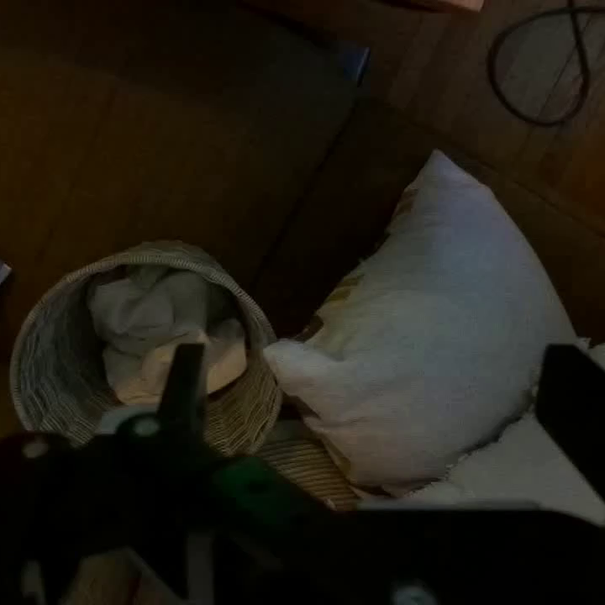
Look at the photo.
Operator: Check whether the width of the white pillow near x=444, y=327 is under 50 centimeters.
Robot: yes
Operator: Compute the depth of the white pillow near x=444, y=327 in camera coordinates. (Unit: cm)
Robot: 64.9 centimeters
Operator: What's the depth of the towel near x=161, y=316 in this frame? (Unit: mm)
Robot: 780 millimeters
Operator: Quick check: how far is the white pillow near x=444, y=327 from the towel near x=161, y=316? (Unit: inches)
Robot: 13.5 inches
